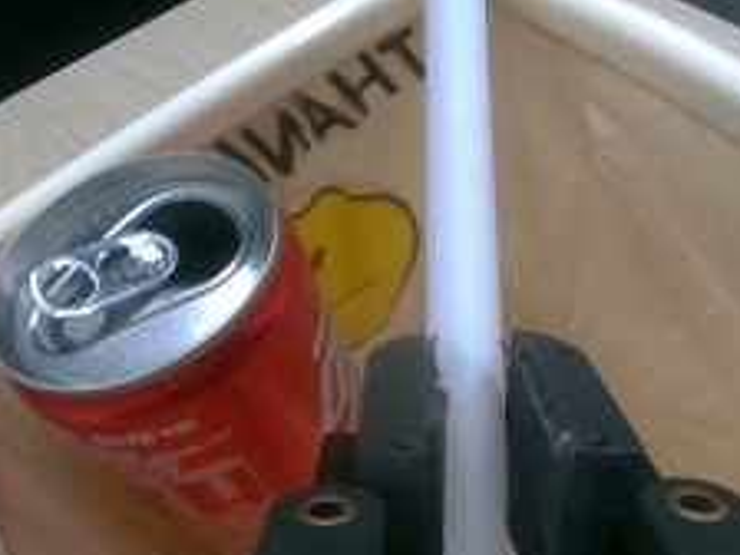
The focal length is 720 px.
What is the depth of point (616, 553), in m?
0.075
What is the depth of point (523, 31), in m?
0.160
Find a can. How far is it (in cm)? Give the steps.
Location: (163, 338)
Opposite edges: (93, 447), (280, 212)
Span in the image = √((280 − 93)² + (447 − 212)²) = 300 px
True span ≈ 5.1 cm
Depth = focal length × true span / span in the image = 720 × 5.1 / 300 = 12.2 cm
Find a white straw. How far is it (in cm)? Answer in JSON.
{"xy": [454, 252], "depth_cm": 10.2}
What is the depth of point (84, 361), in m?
0.115
